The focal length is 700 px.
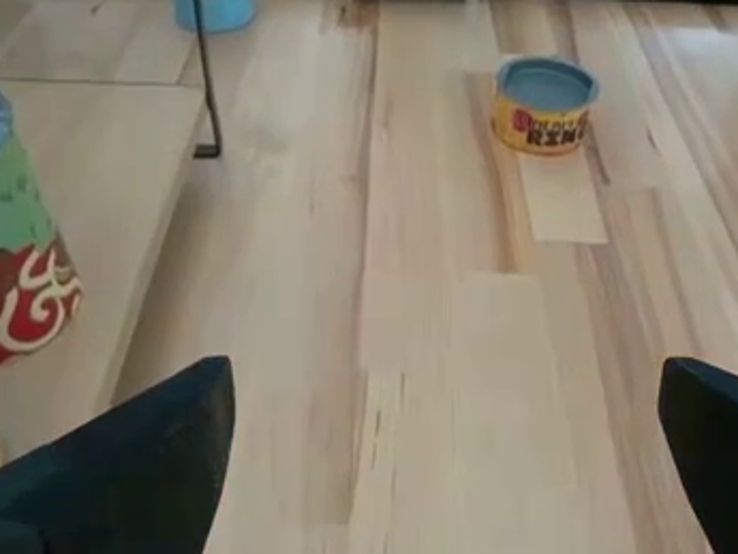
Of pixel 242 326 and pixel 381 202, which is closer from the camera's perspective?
pixel 242 326

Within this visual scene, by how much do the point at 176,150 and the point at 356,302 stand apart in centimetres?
12.0

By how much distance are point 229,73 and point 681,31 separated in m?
0.363

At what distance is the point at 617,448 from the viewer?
11.63 inches

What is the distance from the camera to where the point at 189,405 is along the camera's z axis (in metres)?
0.087

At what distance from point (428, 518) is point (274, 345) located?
108 millimetres

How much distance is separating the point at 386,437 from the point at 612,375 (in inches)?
4.36

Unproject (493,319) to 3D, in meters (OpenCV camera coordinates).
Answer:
(0.061, 0.021, 0.343)

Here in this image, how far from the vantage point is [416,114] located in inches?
18.35

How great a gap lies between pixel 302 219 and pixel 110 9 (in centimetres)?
30.2

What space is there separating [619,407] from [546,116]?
0.190 metres

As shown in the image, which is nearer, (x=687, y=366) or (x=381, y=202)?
(x=687, y=366)

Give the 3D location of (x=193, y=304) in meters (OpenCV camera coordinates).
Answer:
(-0.086, 0.014, 0.347)

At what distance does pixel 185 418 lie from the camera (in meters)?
0.085

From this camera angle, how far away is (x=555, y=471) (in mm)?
288

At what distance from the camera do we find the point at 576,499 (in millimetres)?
280

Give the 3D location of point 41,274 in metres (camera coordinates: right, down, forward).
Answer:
(-0.118, -0.001, 0.256)

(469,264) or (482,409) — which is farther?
(469,264)

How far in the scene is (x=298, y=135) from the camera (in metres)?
0.447

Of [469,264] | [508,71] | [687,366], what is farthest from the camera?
[508,71]

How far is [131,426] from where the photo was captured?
0.260ft

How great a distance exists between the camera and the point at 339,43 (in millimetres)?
529

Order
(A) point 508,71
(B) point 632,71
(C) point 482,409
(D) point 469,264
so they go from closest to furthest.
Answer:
(C) point 482,409 → (D) point 469,264 → (A) point 508,71 → (B) point 632,71
